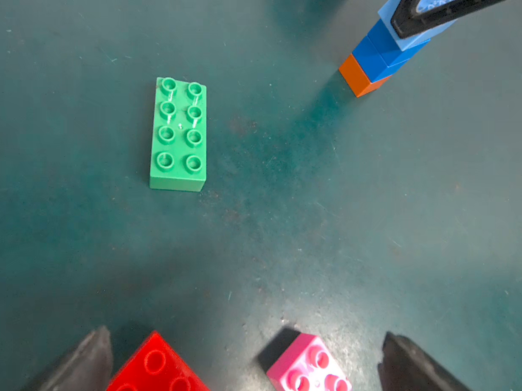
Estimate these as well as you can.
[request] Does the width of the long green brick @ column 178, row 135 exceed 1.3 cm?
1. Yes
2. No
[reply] 1
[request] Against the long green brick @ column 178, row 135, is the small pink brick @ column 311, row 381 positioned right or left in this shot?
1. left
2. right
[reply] 2
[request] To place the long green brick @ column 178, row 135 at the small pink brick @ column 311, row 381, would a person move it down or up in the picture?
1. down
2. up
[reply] 1
